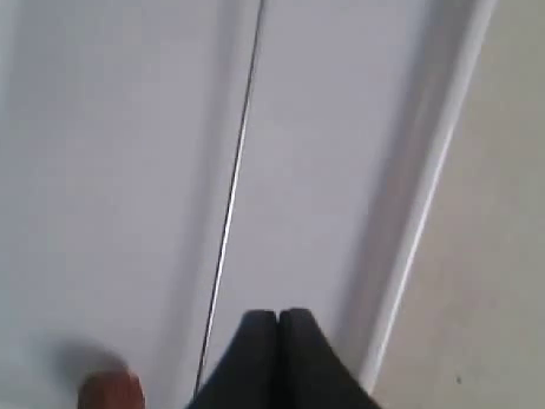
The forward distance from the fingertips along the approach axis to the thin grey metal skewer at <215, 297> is 10 centimetres.
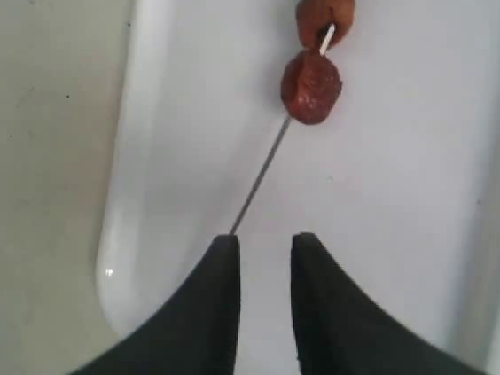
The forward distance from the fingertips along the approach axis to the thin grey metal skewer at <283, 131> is 7 centimetres.
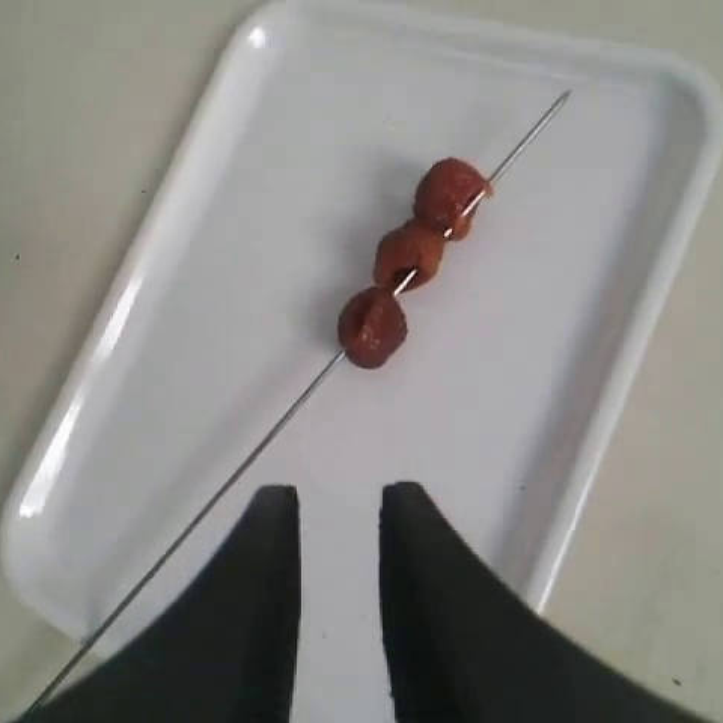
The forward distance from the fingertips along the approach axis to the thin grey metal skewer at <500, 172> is 16 centimetres.
